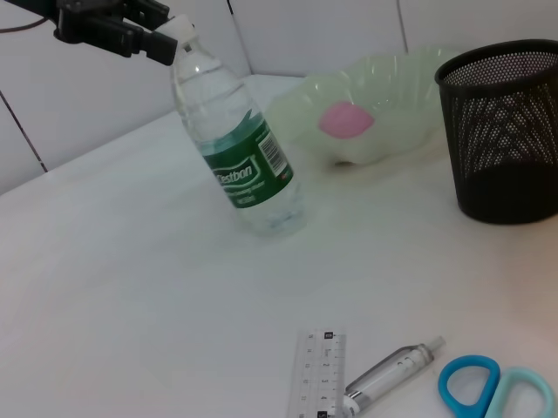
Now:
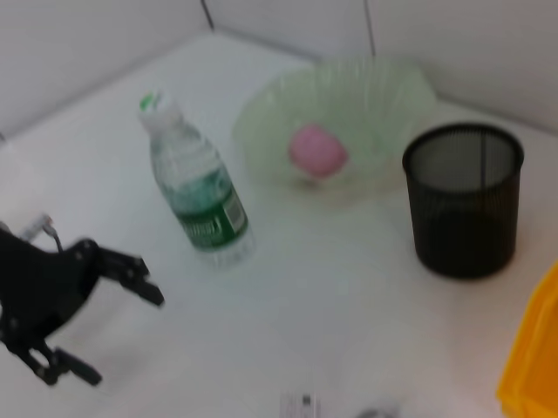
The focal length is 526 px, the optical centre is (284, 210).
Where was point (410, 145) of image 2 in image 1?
[443, 68]
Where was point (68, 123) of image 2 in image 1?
[110, 156]
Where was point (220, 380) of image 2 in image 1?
[231, 329]
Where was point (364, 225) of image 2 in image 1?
[399, 192]
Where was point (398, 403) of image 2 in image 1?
[441, 333]
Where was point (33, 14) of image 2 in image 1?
[87, 54]
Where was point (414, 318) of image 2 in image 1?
[458, 258]
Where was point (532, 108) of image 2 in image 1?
out of view
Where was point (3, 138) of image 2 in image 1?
[47, 173]
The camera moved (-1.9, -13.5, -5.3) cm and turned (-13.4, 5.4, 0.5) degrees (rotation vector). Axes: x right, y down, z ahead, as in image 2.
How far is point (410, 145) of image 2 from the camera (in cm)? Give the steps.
Match in image 1: (443, 68)
Lens distortion: small
Corrected for the turn = (443, 68) rotated by (13.4, -5.4, -0.5) degrees = (401, -71)
Disparity in y = -71 − 145 = -216 px
Pixels from centre = -71 − 210 = -281 px
Depth = (focal length × move down − pixels from centre × move ahead) ÷ disparity = (526 × (-13.5) − (-281) × (-5.3)) ÷ (-216) = (-7101 − 1489.3) ÷ (-216) = -8590.3 ÷ (-216) = 39.8 cm
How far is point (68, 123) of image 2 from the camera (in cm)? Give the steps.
Match in image 1: (110, 156)
Lens distortion: small
Corrected for the turn = (110, 156) rotated by (13.4, -5.4, -0.5) degrees = (40, 23)
Disparity in y = 23 − 123 = -100 px
Pixels from centre = 23 − 210 = -187 px
Depth = (focal length × move down − pixels from centre × move ahead) ÷ disparity = (526 × (-13.5) − (-187) × (-5.3)) ÷ (-100) = (-7101 − 991.1) ÷ (-100) = -8092.1 ÷ (-100) = 80.9 cm
